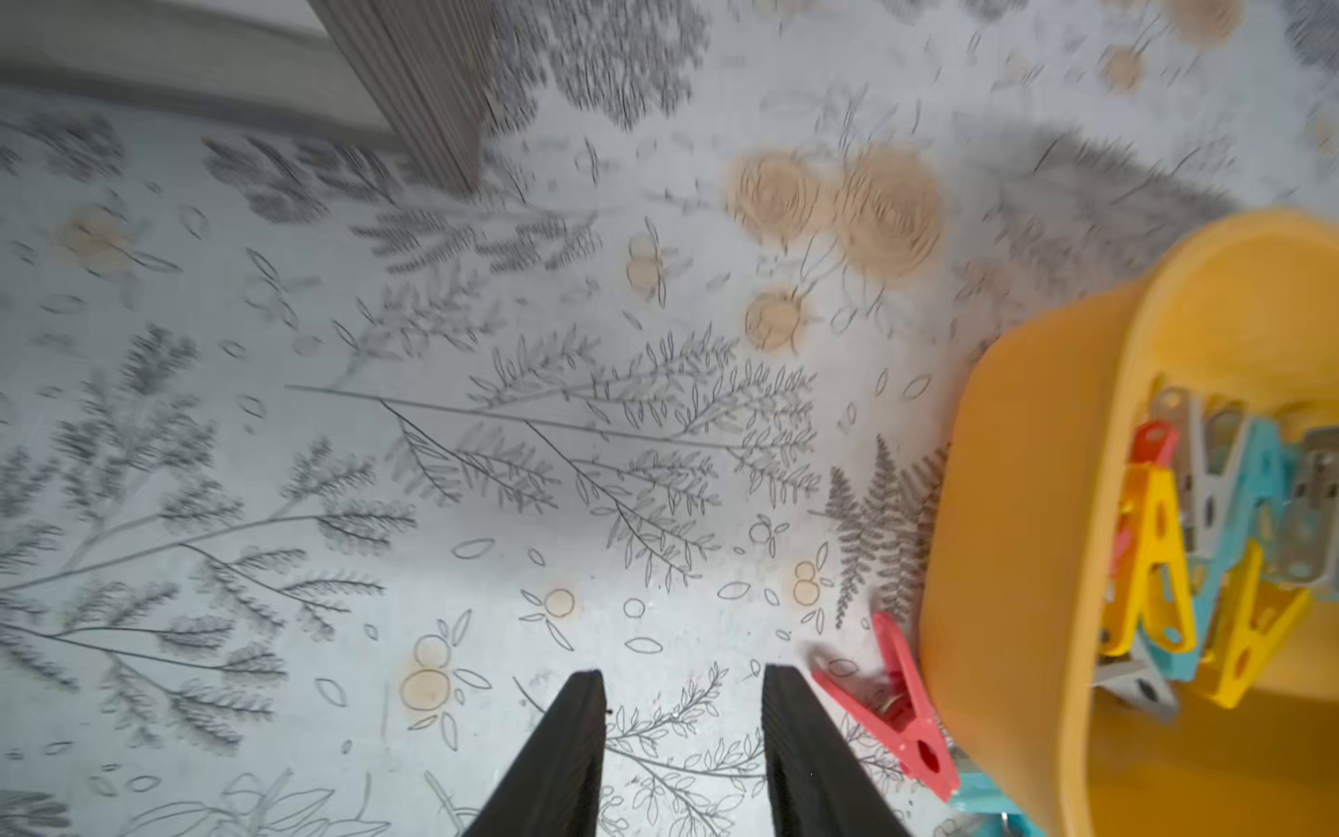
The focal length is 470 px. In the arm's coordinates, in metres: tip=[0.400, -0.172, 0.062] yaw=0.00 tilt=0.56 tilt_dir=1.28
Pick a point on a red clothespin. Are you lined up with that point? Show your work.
Red clothespin: at (904, 725)
Spot straight below the gripper: (644, 605)
Offset right in the image ~ 0.079 m
Offset up in the image ~ -0.035 m
Image right, in the arm's axes = (cos(yaw), sin(yaw)) = (cos(0.00), sin(0.00)) = (1.000, 0.000)
Image up, in the arm's axes = (-sin(yaw), cos(yaw)) = (0.000, 1.000)
Move = offset right * image right + offset up * image up = 0.079 * (1.000, 0.000) + (-0.035) * (0.000, 1.000) = (0.079, -0.035) m
Target = tip + move = (0.400, -0.172) + (0.079, -0.035) = (0.479, -0.207) m
Length of the move = sqrt(0.079**2 + (-0.035)**2) = 0.086 m
Lined up (within 0.02 m)? 0.086 >= 0.02, so no
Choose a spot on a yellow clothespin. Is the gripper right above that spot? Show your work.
Yellow clothespin: at (1151, 585)
Spot straight below the gripper: (644, 605)
Offset right in the image ~ 0.163 m
Offset up in the image ~ 0.003 m
Image right, in the arm's axes = (cos(yaw), sin(yaw)) = (cos(0.00), sin(0.00)) = (1.000, 0.000)
Image up, in the arm's axes = (-sin(yaw), cos(yaw)) = (0.000, 1.000)
Move = offset right * image right + offset up * image up = 0.163 * (1.000, 0.000) + 0.003 * (0.000, 1.000) = (0.163, 0.003) m
Target = tip + move = (0.400, -0.172) + (0.163, 0.003) = (0.563, -0.169) m
Length of the move = sqrt(0.163**2 + 0.003**2) = 0.163 m
Lined up (within 0.02 m)? 0.163 >= 0.02, so no
